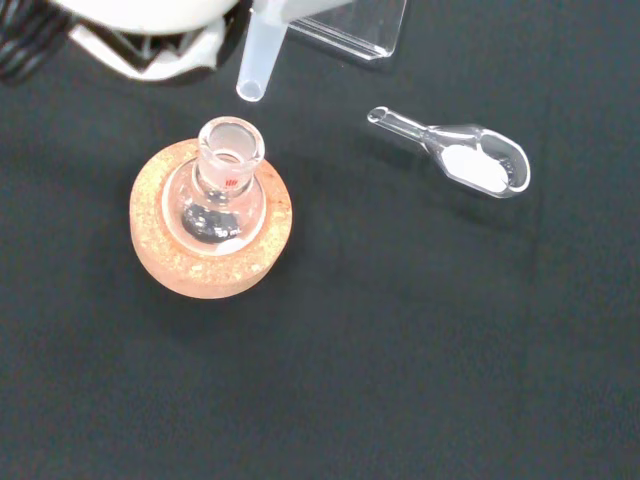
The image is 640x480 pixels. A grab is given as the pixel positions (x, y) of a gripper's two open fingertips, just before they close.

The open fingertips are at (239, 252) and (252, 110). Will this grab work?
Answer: Yes

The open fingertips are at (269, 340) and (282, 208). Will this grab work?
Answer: No

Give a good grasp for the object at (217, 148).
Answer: [[160, 116], [306, 176]]

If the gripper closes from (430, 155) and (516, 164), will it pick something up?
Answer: No

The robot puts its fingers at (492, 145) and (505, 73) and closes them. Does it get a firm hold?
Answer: No

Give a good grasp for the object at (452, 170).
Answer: [[463, 119], [469, 201]]

